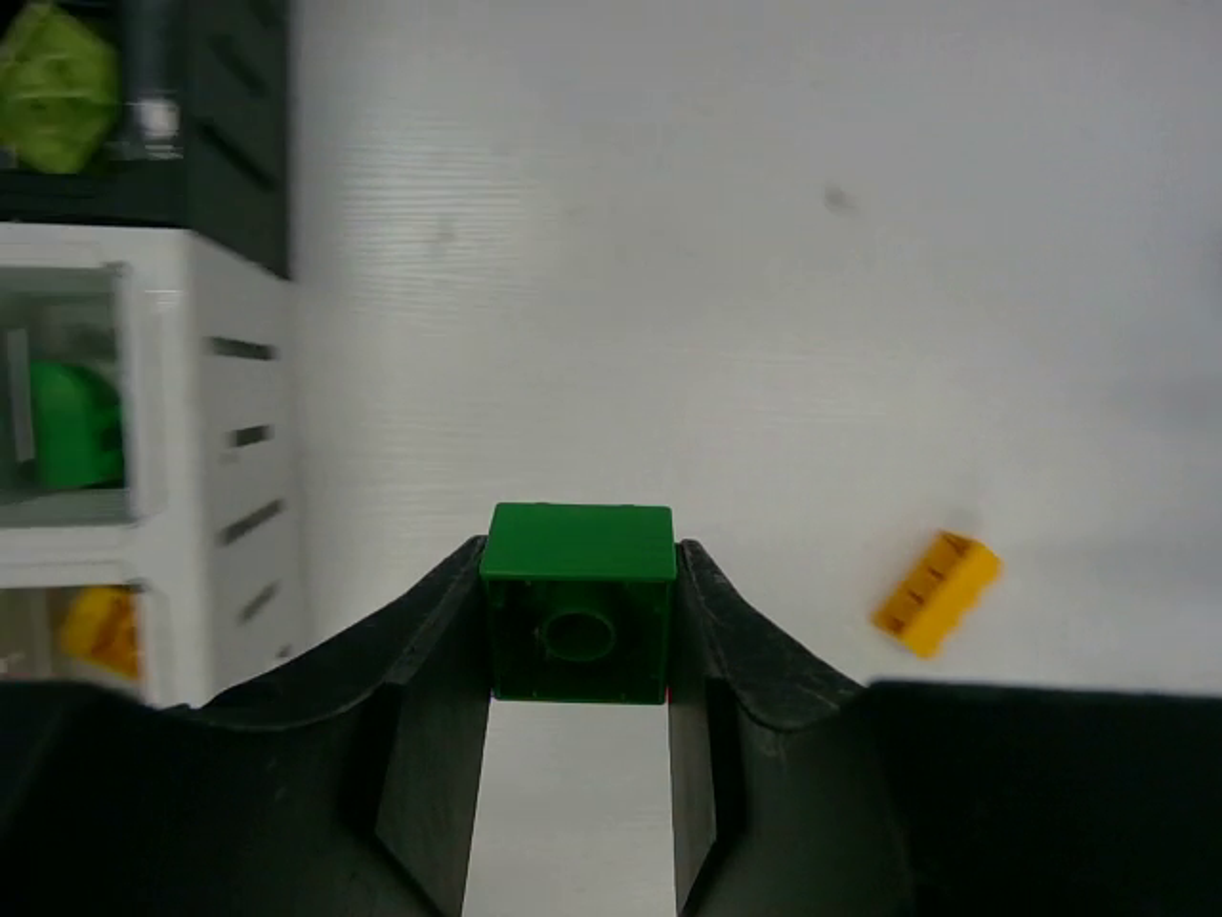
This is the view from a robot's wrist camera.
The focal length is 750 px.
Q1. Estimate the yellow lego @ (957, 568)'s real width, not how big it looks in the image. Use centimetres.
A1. 3.2 cm.

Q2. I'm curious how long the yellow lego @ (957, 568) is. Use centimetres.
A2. 6.1 cm.

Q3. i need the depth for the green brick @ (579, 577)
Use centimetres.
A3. 12.2 cm.

